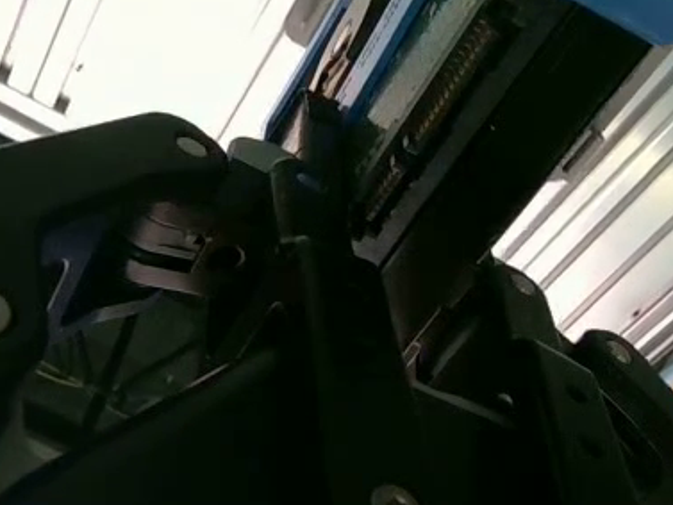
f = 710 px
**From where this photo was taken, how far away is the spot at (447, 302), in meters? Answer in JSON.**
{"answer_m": 0.127}

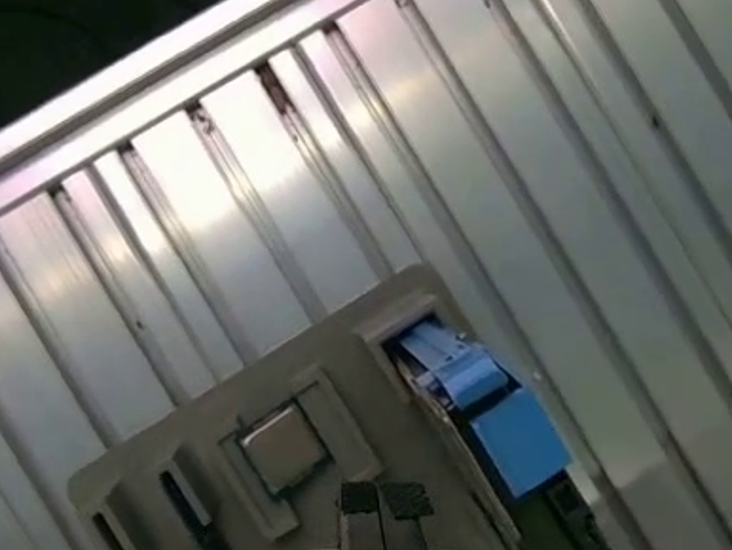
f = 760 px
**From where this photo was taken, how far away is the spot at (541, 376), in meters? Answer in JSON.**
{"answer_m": 0.394}

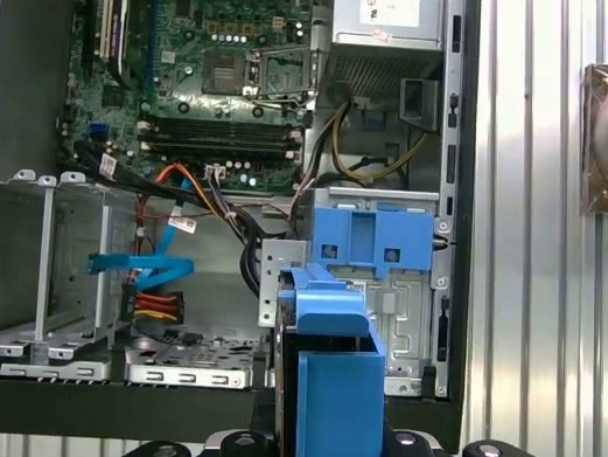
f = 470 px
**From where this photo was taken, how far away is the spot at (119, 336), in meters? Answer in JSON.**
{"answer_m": 0.377}

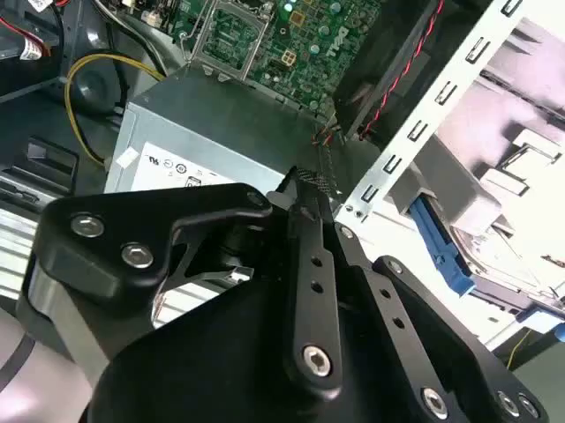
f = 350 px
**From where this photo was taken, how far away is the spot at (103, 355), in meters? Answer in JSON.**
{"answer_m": 0.062}

